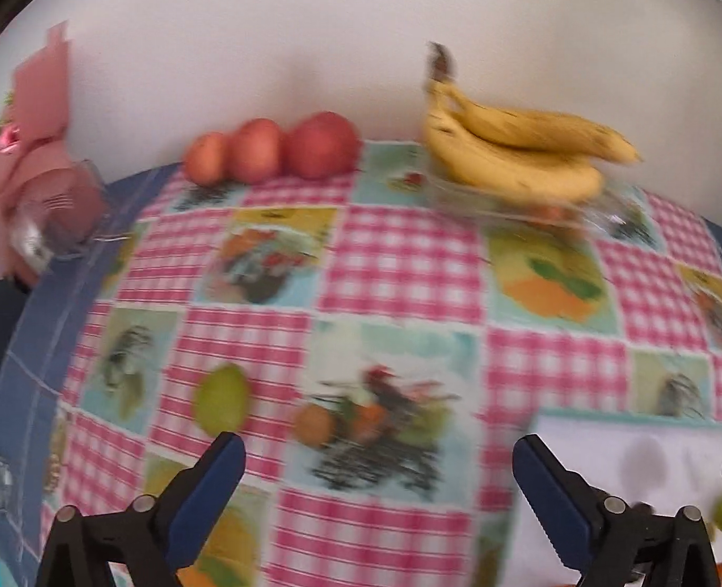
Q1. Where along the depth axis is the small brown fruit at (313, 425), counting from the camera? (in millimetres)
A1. 177 millimetres.

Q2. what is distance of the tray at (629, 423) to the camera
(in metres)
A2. Its depth is about 0.15 metres.

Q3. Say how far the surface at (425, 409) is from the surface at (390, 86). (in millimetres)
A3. The distance is about 339 millimetres.

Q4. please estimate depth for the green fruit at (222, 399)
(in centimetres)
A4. Its depth is about 18 centimetres.

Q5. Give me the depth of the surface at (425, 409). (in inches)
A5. Around 8 inches.

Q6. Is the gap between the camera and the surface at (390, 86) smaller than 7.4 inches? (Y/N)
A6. N

